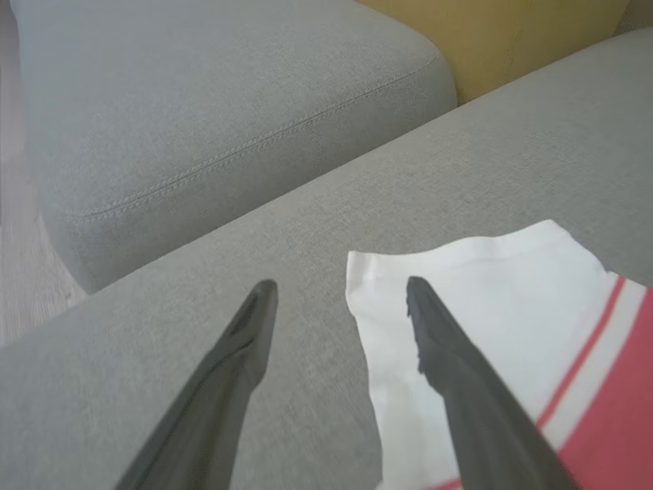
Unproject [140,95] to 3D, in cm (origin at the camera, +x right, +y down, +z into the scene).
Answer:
(-21.3, -17.1, 39.0)

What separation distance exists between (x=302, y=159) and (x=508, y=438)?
14.26 inches

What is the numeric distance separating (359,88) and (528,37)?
0.813 ft

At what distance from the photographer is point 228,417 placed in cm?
7.0

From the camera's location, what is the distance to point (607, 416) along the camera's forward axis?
126 millimetres

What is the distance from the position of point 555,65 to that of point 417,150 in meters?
0.235

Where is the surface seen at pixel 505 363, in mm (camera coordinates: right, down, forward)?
(83, 55, 146)

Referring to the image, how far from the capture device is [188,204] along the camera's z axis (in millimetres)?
349

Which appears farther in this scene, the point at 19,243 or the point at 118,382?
the point at 19,243

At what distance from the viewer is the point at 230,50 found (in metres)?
0.428

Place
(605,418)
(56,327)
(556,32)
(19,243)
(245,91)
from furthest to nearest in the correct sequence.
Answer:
1. (19,243)
2. (556,32)
3. (245,91)
4. (56,327)
5. (605,418)

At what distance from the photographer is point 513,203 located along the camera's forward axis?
0.215 m

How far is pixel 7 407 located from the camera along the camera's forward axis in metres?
0.181

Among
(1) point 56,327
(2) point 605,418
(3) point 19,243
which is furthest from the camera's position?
(3) point 19,243

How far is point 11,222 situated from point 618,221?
1.156m

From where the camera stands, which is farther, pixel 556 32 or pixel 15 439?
pixel 556 32

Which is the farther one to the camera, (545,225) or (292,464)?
(545,225)

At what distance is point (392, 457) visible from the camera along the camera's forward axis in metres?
0.133

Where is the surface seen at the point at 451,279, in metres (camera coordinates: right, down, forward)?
(0.069, 0.019, 0.180)

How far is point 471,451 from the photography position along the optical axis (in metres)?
0.063

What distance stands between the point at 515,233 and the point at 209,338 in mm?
187

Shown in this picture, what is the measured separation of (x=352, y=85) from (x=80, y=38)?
0.447m

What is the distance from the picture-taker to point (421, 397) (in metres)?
0.144
